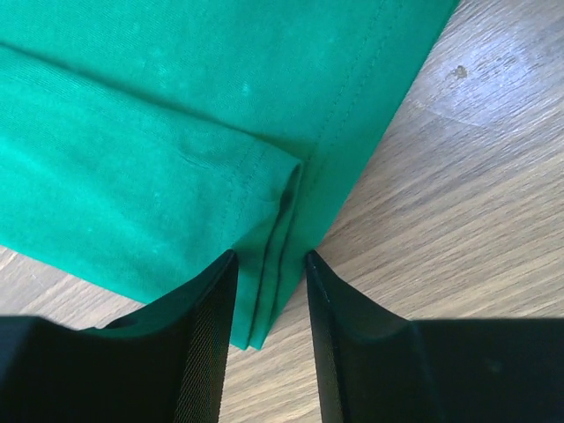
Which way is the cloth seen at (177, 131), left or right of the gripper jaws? left
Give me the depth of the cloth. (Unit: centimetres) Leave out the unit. 13.4
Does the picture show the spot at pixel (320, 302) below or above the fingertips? below
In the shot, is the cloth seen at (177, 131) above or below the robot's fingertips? above
